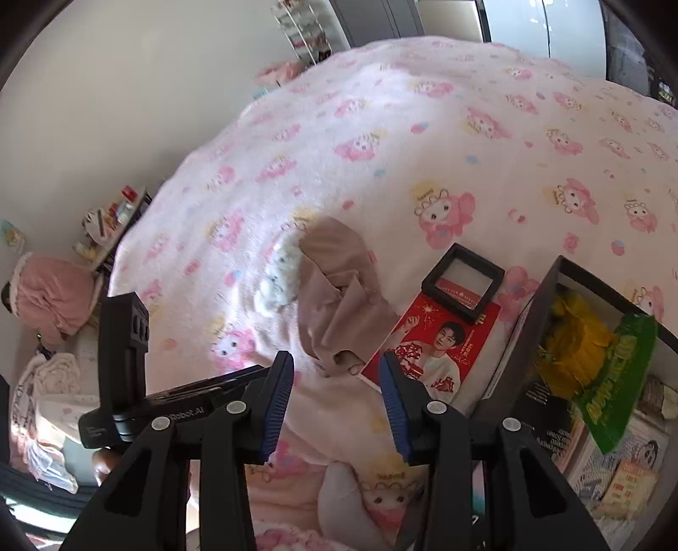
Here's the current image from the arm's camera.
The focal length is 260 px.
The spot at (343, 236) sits 33 cm from the camera.
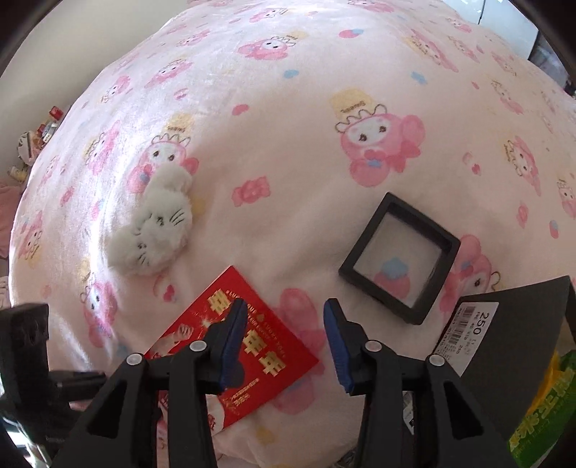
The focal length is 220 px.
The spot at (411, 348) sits 13 cm from the camera.
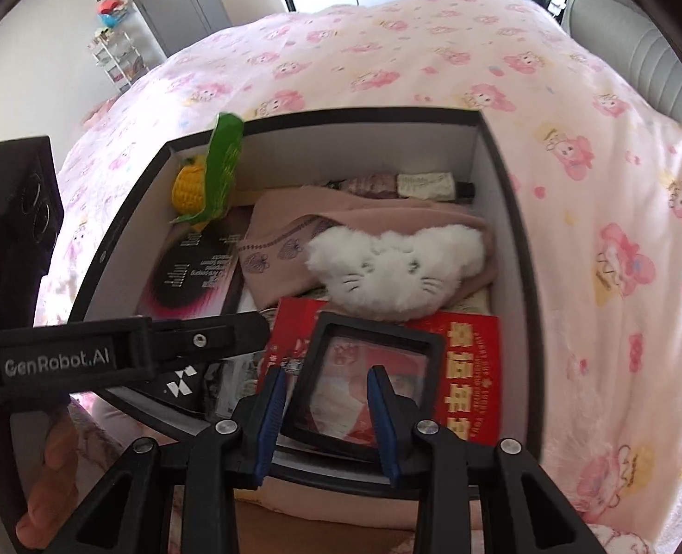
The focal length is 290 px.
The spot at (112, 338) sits 6 cm from the camera.
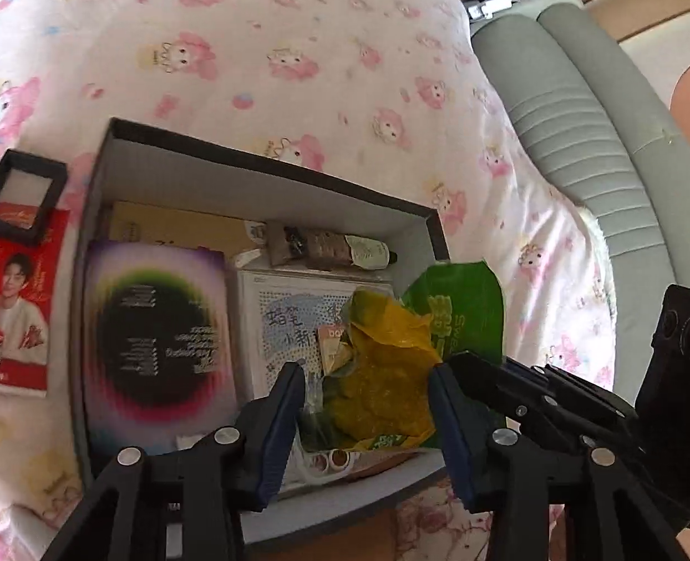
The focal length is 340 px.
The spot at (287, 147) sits 35 cm from the camera.
